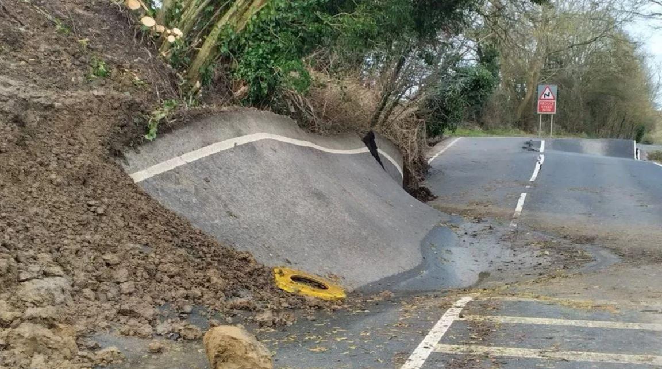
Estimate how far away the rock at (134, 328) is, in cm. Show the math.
Opposite edges: (120, 328), (153, 332)
Actual size ≈ 27.1 cm
Size in pixels = √((153 − 120)² + (332 − 328)²) = 33 px
Focal length ≈ 680 px
Distance from the camera = focal length × actual size / size in pixels = 680 × 27.1 / 33 = 558.4 cm
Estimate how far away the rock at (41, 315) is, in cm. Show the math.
Opposite edges: (25, 310), (64, 319)
Actual size ≈ 29.2 cm
Size in pixels = √((64 − 25)² + (319 − 310)²) = 40 px
Distance from the camera = focal length × actual size / size in pixels = 680 × 29.2 / 40 = 496.4 cm
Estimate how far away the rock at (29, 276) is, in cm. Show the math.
Opposite edges: (18, 277), (37, 274)
Actual size ≈ 15.9 cm
Size in pixels = √((37 − 18)² + (277 − 274)²) = 19 px
Distance from the camera = focal length × actual size / size in pixels = 680 × 15.9 / 19 = 569.1 cm
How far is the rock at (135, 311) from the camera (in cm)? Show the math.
Opposite edges: (119, 306), (157, 313)
Actual size ≈ 32.9 cm
Size in pixels = √((157 − 119)² + (313 − 306)²) = 39 px
Distance from the camera = focal length × actual size / size in pixels = 680 × 32.9 / 39 = 573.6 cm
